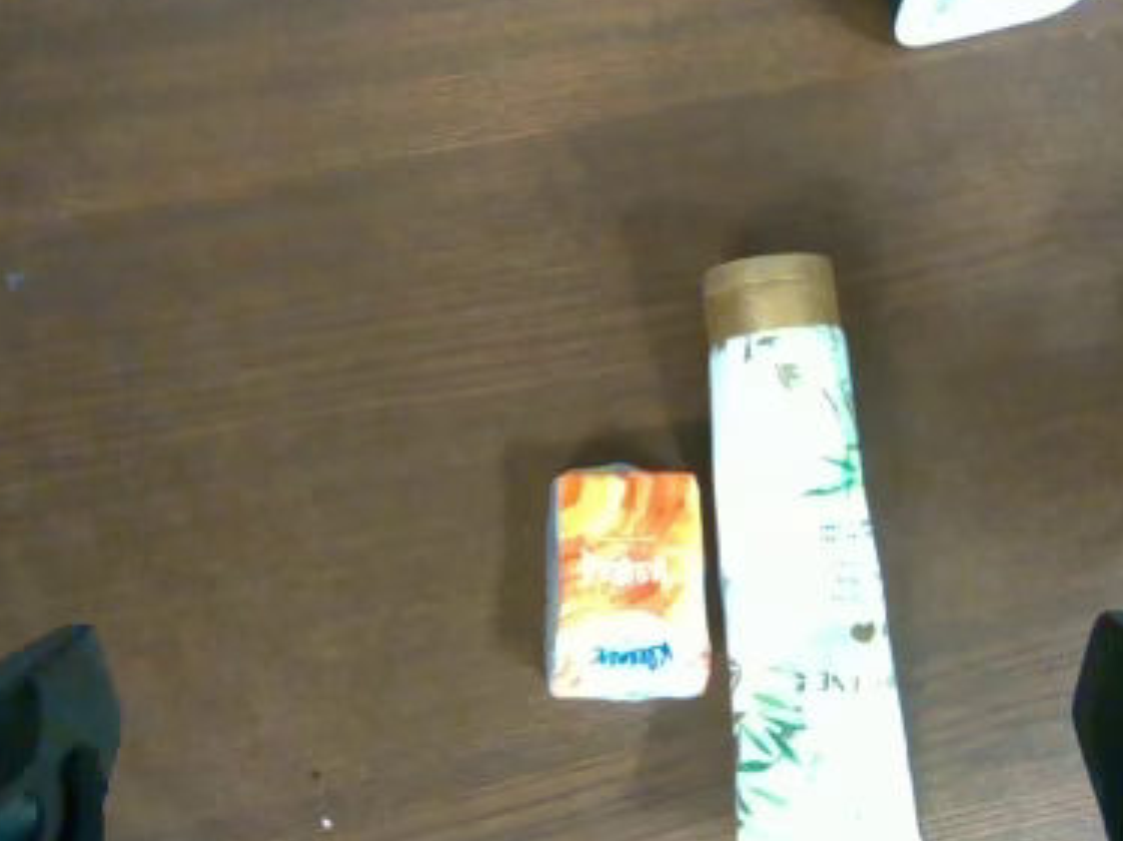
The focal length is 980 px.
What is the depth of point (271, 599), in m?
0.359
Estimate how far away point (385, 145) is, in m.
0.406
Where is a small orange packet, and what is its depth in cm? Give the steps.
Pixel: (632, 653)
Opposite edges: (629, 470), (629, 698)
Size in the image = 698 - 470 = 228 px
Actual size ≈ 7.7 cm
Depth = focal length · actual size / size in the image = 980 · 7.7 / 228 = 33.1 cm
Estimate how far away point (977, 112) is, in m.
0.414
